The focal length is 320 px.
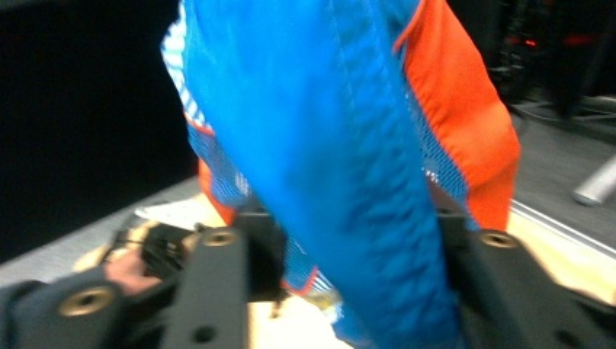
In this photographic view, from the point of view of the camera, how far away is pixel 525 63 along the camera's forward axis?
1686mm

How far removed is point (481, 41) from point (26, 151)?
1842 millimetres

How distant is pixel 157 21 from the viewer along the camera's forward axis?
109.5 centimetres

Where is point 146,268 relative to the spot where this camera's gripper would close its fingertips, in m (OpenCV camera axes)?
(-0.220, 0.117, 0.298)

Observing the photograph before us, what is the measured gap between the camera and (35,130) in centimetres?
109.5

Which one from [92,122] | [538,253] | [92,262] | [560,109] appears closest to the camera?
[538,253]

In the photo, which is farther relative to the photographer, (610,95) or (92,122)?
(610,95)

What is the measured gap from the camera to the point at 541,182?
1340 millimetres

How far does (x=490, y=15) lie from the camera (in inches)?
50.81

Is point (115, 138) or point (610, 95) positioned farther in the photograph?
point (610, 95)

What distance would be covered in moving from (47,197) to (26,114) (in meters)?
0.351

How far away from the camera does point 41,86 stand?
1.035 m

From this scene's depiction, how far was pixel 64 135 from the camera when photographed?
1.149 m

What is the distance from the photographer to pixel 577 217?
1174mm

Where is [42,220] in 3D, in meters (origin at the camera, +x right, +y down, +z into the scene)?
(-1.079, 0.188, 1.278)

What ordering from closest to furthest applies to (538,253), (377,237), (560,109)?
(377,237), (538,253), (560,109)

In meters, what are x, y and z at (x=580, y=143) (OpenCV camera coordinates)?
(1.301, -0.147, 1.494)

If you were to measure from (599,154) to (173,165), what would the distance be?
192.6 cm

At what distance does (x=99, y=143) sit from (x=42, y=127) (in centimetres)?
17.6

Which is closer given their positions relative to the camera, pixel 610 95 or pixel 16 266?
pixel 16 266

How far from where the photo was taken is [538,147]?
1.518 metres

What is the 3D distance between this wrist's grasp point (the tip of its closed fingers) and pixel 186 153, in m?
1.446

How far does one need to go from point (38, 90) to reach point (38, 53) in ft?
0.415

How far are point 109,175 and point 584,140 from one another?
217.3cm

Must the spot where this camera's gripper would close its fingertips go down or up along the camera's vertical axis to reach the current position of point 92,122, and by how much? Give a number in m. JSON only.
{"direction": "up", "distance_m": 0.198}

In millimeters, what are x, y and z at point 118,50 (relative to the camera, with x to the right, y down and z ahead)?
(-654, -429, 1084)

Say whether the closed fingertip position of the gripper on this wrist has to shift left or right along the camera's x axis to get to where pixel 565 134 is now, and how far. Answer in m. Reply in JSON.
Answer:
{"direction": "right", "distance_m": 1.278}
